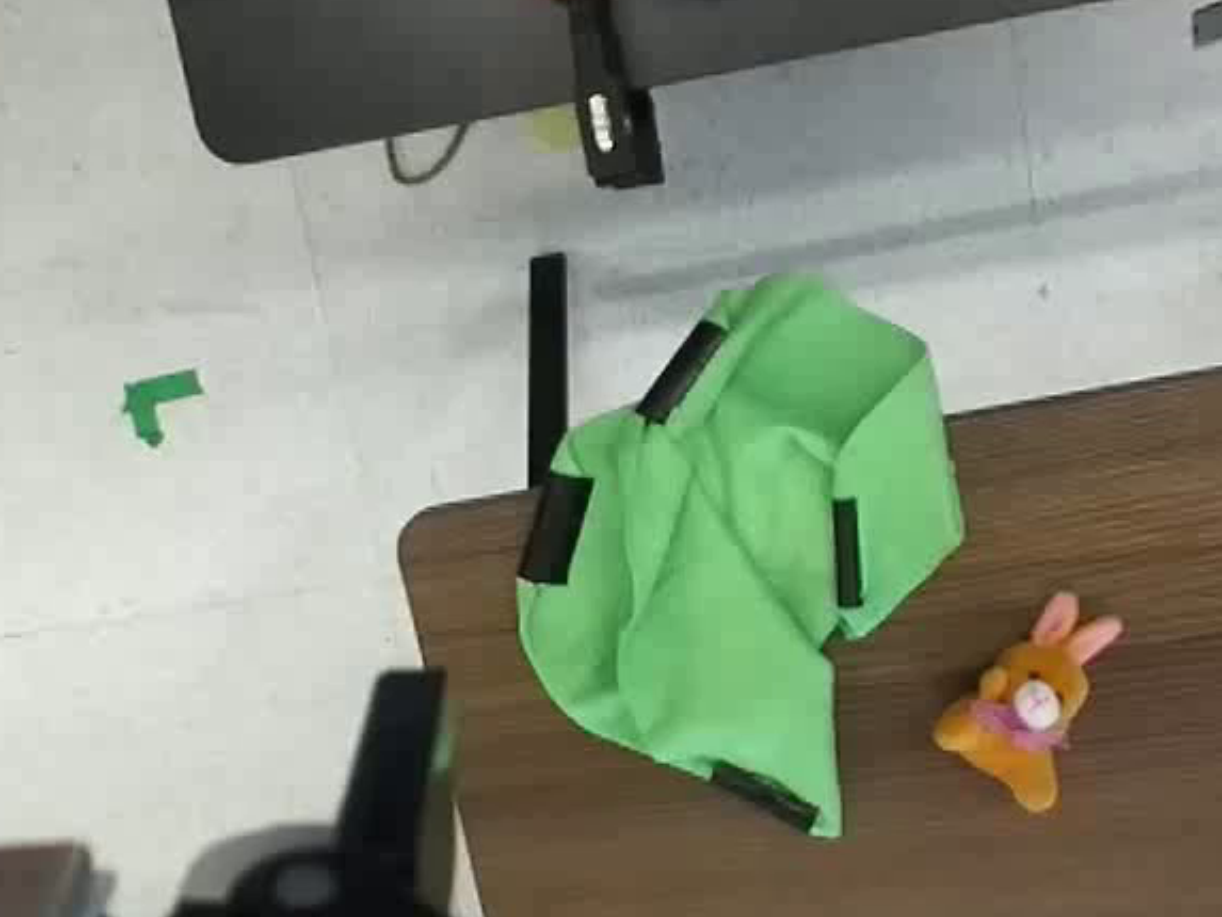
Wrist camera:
If the photo were mistakenly rotated 180 degrees and then flipped left-to-right, which side of centre would the rabbit toy at pixel 1026,696 be on, right or left?
Answer:
right
Of two statements, 'the rabbit toy at pixel 1026,696 is left of the centre' and 'the rabbit toy at pixel 1026,696 is right of the centre', which is false, the second or the first?
Answer:
the first
